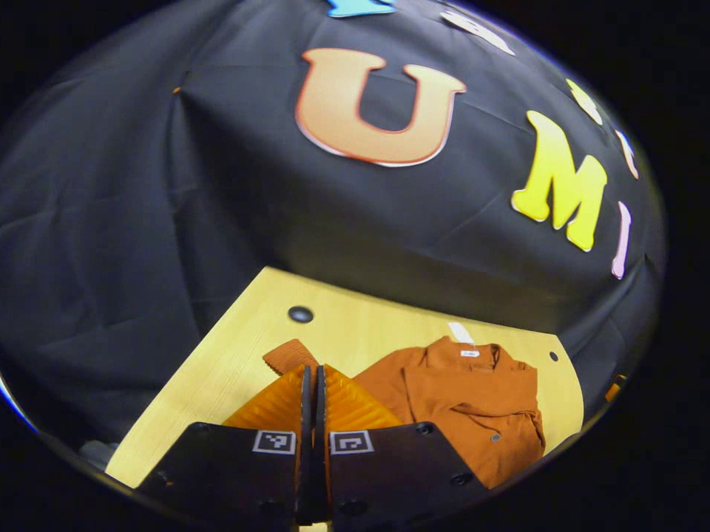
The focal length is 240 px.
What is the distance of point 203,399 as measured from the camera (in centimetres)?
21.9

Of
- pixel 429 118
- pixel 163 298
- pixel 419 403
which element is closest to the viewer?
pixel 419 403

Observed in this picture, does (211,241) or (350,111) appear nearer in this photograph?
(350,111)

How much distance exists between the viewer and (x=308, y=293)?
1.745 ft

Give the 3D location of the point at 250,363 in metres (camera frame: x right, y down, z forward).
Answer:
(-0.155, 0.171, 0.306)

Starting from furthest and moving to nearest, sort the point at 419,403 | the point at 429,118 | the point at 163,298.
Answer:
the point at 163,298, the point at 429,118, the point at 419,403

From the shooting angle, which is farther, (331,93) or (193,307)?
(193,307)

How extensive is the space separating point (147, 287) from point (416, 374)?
0.658 meters

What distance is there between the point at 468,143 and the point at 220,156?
531 millimetres

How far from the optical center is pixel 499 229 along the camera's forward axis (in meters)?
0.463

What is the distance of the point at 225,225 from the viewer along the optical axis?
1.724 ft

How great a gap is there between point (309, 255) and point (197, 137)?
1.420 feet

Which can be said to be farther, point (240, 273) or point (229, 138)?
point (240, 273)

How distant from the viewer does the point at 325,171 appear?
0.428 metres

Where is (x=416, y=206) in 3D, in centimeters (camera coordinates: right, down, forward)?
(12.8, -13.7, 45.8)

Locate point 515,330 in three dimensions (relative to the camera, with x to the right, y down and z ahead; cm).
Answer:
(53.1, 22.8, 61.3)

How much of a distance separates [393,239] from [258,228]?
32.1 centimetres

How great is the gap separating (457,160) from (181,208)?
64.0cm

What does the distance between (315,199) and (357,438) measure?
1.541 ft

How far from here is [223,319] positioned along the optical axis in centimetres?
37.6

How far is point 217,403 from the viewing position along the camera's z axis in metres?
0.223

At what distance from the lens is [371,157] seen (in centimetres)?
41.1

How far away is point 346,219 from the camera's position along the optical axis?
1.593ft
